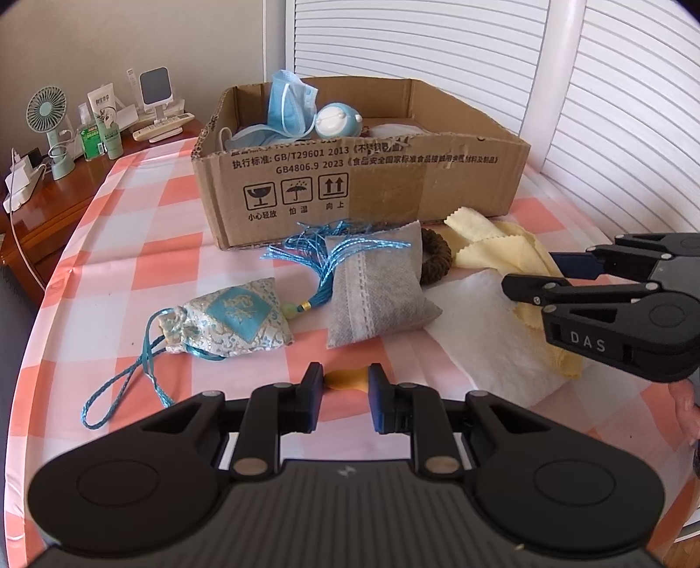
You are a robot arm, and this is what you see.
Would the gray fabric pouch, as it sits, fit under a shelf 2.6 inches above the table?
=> Yes
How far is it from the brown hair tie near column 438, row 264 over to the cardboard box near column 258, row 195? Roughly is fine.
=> 5 inches
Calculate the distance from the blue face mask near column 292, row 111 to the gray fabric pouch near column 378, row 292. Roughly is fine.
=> 9 inches
